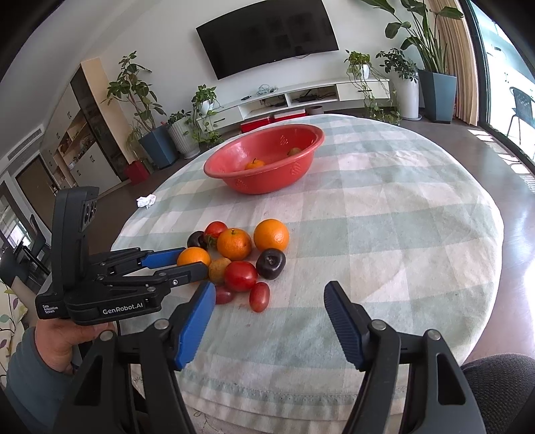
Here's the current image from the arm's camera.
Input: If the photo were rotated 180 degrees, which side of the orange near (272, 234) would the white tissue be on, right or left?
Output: right
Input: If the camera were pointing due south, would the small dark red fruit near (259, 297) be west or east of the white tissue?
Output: west
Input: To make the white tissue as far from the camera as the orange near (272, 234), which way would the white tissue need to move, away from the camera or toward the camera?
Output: toward the camera
